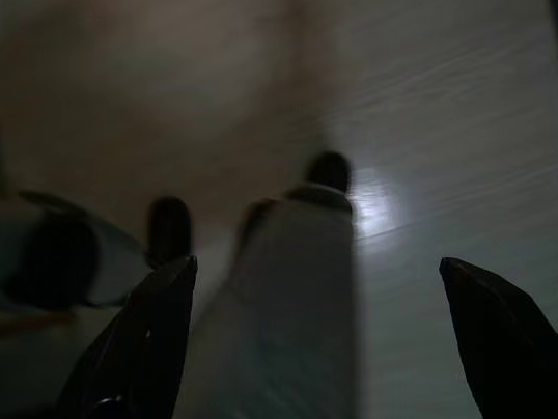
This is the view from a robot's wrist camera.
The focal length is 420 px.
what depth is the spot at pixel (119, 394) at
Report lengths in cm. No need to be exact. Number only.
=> 7
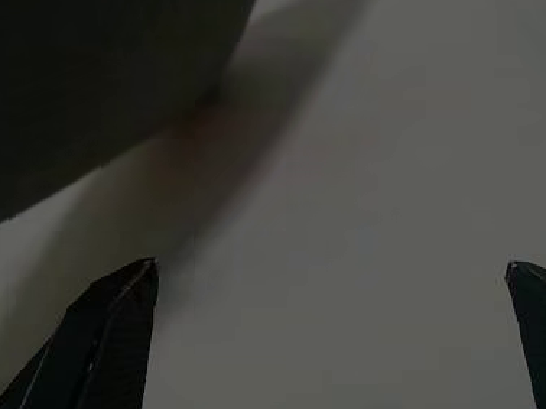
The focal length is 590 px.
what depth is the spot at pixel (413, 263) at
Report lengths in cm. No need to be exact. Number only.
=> 27
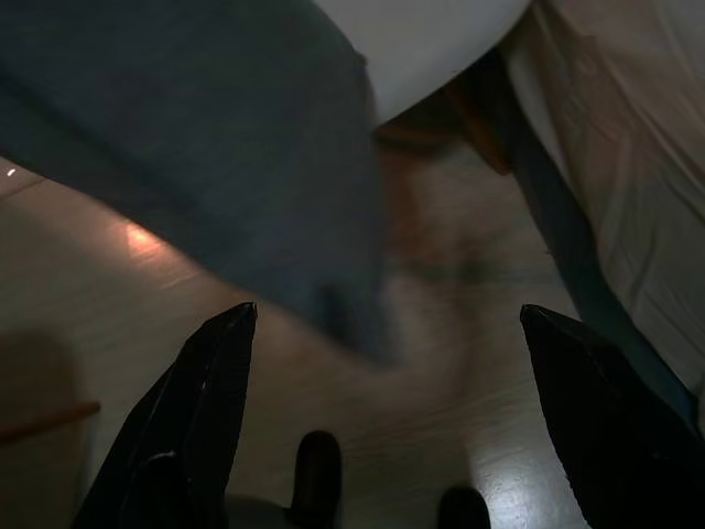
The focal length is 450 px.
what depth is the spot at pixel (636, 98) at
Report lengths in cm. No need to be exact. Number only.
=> 33
